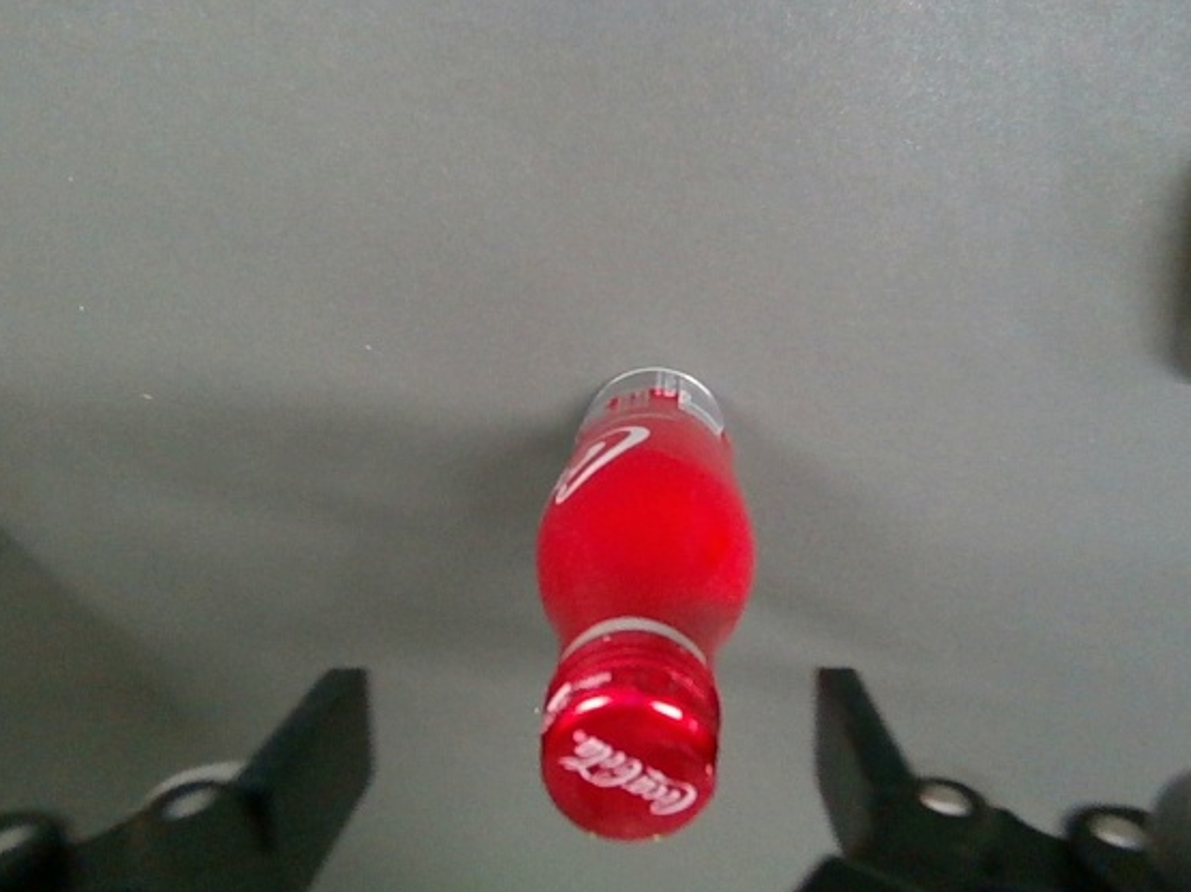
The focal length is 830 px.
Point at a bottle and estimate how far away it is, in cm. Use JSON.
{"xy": [647, 539], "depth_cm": 16.5}
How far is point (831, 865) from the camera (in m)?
0.080
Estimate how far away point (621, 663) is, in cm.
12.6
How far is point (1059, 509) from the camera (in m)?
0.303
